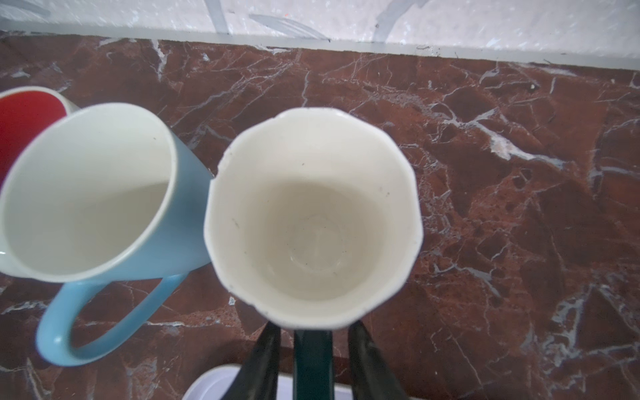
**If this photo were printed on thin paper and held up to a light, would the teal handle located at (x=312, y=359) look to the right or left of the blue mug located at (x=103, y=194) when seen from the front?**
right

**In a depth map from this camera where larger values mean farther, would the blue mug located at (x=103, y=194) have a larger value than the teal handle located at (x=312, y=359)?**
yes

**Which is safer from a crop that removes the top part of the photo, the blue mug located at (x=103, y=194) or the teal handle located at (x=312, y=359)?**
the teal handle

**If the picture were rotated 90 degrees to the left, would the blue mug located at (x=103, y=194) sit above or below the teal handle located at (x=312, y=359)?**
below

**Which of the teal handle located at (x=312, y=359) or the blue mug located at (x=103, y=194) would a ball rolled straight from the camera at constant speed take longer to hit, if aimed at each in turn?**
the blue mug

**Looking from the bottom of the picture upward, is the teal handle located at (x=312, y=359) seen earlier than the blue mug located at (x=103, y=194)?**
yes

